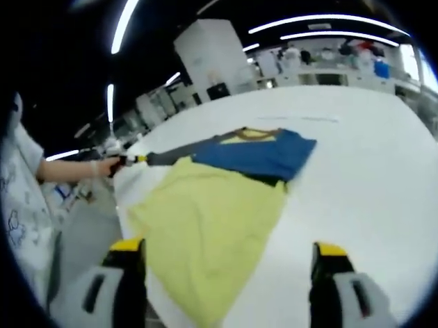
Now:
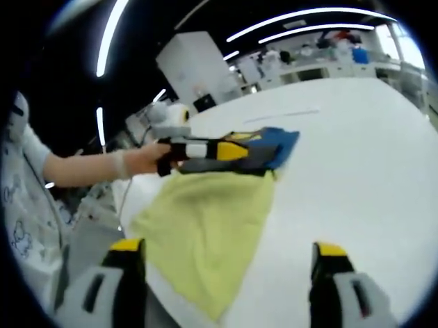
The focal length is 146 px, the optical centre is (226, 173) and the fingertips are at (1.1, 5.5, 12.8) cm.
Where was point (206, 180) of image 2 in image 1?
[212, 178]
